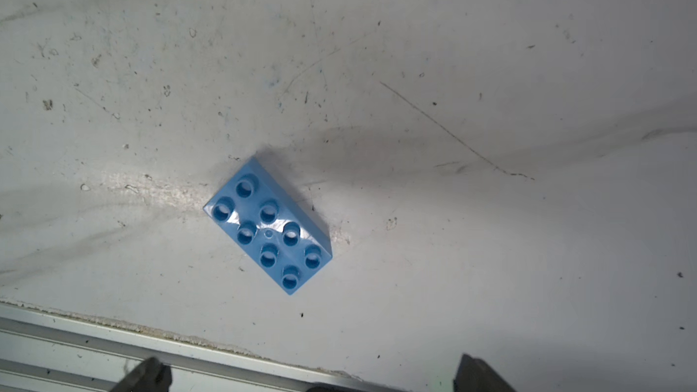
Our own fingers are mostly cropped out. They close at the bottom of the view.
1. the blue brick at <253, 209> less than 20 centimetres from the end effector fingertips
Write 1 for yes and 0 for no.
1
